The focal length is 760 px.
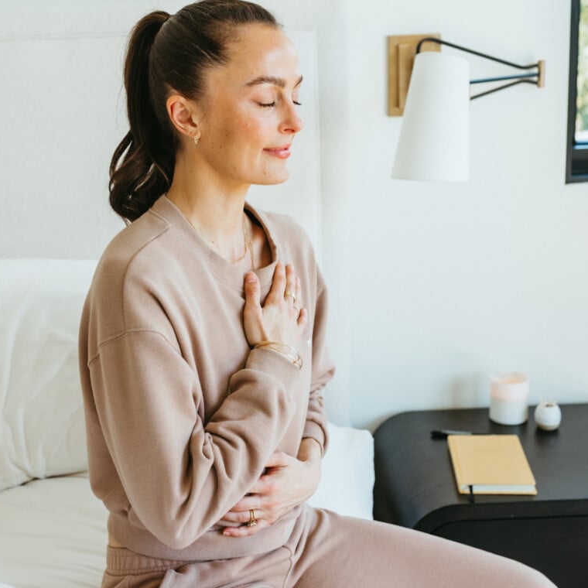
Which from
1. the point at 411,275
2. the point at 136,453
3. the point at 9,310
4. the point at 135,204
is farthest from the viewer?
the point at 411,275

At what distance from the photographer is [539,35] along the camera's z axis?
1697 mm

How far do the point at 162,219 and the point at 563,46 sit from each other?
1.11m

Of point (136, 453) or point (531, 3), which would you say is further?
point (531, 3)

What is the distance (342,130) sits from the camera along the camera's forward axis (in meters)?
1.71

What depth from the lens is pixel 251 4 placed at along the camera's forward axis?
43.0 inches

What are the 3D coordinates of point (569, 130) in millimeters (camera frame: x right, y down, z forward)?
(635, -377, 1749)

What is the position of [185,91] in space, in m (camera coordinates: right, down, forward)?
(-0.15, -0.28, 1.06)

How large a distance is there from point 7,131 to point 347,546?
3.96 feet

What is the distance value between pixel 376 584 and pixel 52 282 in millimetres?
885

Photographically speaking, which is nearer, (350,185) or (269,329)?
(269,329)

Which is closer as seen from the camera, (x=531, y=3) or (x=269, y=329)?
(x=269, y=329)

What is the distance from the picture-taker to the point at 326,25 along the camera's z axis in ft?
5.48

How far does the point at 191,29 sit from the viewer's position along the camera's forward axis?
104 cm

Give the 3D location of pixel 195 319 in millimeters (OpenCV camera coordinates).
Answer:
(-132, 34, 1018)

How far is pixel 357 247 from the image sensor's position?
5.99 feet

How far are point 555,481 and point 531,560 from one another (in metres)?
0.16

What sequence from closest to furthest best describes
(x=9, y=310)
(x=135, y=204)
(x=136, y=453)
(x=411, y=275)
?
(x=136, y=453) < (x=135, y=204) < (x=9, y=310) < (x=411, y=275)

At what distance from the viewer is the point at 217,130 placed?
106 cm

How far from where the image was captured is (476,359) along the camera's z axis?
74.6 inches

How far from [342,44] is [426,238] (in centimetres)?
49

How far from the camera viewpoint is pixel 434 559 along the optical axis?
3.77 ft

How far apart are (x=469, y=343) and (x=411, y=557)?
82 centimetres
